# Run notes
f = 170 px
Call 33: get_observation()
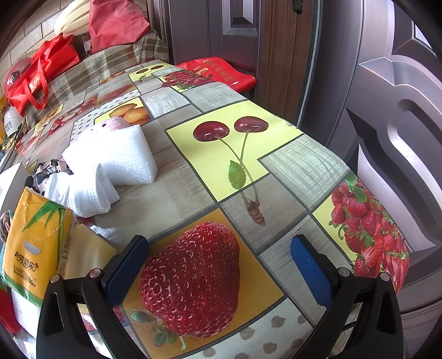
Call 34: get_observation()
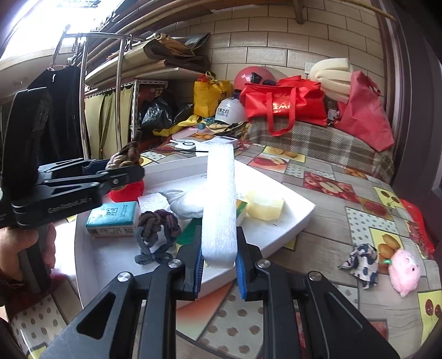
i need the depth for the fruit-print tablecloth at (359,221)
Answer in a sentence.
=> The fruit-print tablecloth at (359,221) sits about 24.9 cm away.
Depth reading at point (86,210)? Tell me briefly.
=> Roughly 9.6 cm from the viewpoint.
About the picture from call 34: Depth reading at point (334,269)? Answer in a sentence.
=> The depth is 16.6 cm.
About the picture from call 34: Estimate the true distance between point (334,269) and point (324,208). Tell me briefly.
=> approx 15.2 cm
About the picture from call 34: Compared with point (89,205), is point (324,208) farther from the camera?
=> Yes.
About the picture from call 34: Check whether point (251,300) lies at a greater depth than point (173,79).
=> No.
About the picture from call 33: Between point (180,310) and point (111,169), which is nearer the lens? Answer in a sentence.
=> Point (180,310) is the nearer one.
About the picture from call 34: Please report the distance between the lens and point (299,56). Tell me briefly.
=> 73.1 cm, roughly.
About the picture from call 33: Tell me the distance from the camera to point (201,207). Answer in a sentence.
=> Its depth is about 12.8 cm.
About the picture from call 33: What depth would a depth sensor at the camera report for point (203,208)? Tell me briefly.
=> 12.8 cm from the camera.
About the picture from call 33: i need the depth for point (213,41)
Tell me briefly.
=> Estimated at 54.5 cm.
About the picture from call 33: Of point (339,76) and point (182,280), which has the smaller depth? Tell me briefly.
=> Going with point (182,280).
